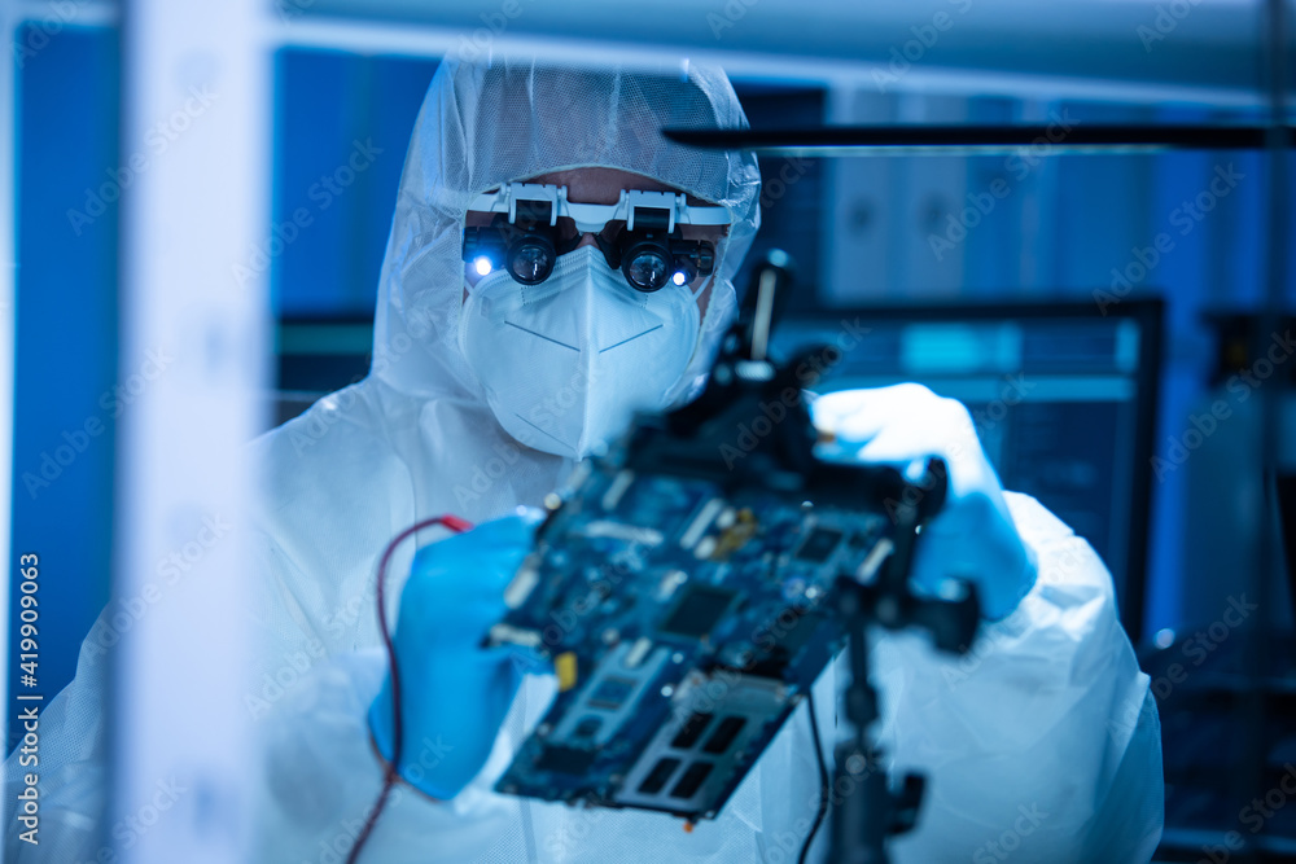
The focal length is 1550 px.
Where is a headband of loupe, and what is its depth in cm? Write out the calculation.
Location: (627, 250)
Edges: (464, 229), (726, 224)
Apparent size = sqrt((726 - 464)**2 + (229 - 224)**2) = 262 px
Physical size ~ 16.0 cm
Distance from the camera = focal length * physical size / apparent size = 1550 * 16.0 / 262 = 94.7 cm
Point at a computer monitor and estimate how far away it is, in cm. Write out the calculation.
Location: (1030, 400)
Edges: (797, 315), (1151, 478)
Apparent size = sqrt((1151 - 797)**2 + (478 - 315)**2) = 390 px
Physical size ~ 37.2 cm
Distance from the camera = focal length * physical size / apparent size = 1550 * 37.2 / 390 = 147.8 cm
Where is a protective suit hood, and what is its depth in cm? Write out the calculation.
Location: (530, 144)
Edges: (379, 288), (732, 90)
Apparent size = sqrt((732 - 379)**2 + (288 - 90)**2) = 405 px
Physical size ~ 26.1 cm
Distance from the camera = focal length * physical size / apparent size = 1550 * 26.1 / 405 = 99.9 cm
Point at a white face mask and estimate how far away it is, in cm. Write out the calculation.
Location: (576, 350)
Edges: (467, 358), (697, 337)
Apparent size = sqrt((697 - 467)**2 + (358 - 337)**2) = 231 px
Physical size ~ 14.5 cm
Distance from the camera = focal length * physical size / apparent size = 1550 * 14.5 / 231 = 97.3 cm
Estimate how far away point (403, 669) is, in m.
0.82
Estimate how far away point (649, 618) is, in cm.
73.6
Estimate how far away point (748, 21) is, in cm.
70.9
